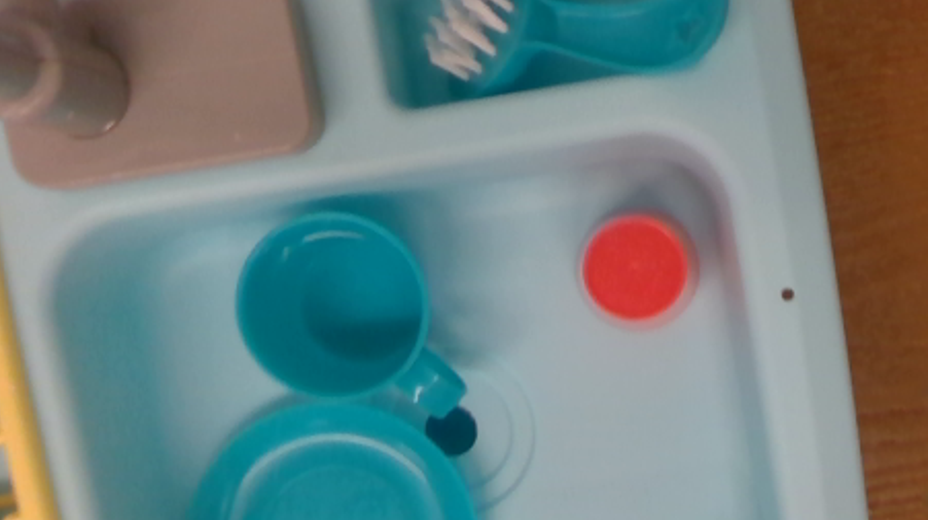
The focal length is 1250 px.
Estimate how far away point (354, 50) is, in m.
0.35
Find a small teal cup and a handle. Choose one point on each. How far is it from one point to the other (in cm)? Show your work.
Small teal cup: pixel (332, 307), depth ≈ 42.3 cm
Handle: pixel (429, 383), depth ≈ 39.2 cm
Gap across the image ≈ 4.5 cm
Depth gap = 42.3 − 39.2 = 3.1 cm
Distance = √(gap across the image² + depth gap²) = √(4.5² + 3.1²) = 5.5 cm
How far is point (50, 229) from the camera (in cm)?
36.0
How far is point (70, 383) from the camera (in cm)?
37.1
